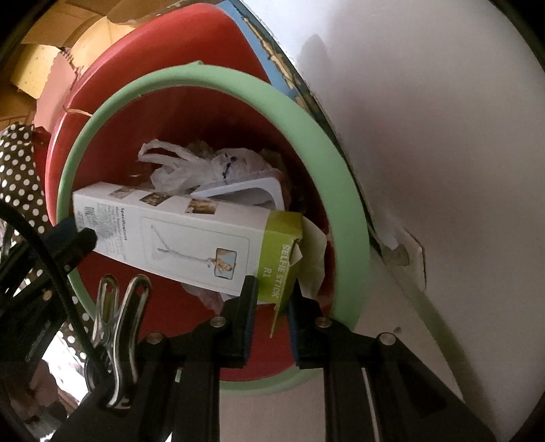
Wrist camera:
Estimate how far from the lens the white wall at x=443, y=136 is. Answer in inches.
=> ~3.9 in
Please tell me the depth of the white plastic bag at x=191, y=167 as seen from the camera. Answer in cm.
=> ~16.4 cm
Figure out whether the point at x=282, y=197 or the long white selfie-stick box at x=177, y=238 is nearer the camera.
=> the long white selfie-stick box at x=177, y=238
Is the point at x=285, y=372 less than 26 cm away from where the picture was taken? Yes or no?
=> yes
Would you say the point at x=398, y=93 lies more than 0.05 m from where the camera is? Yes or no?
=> yes
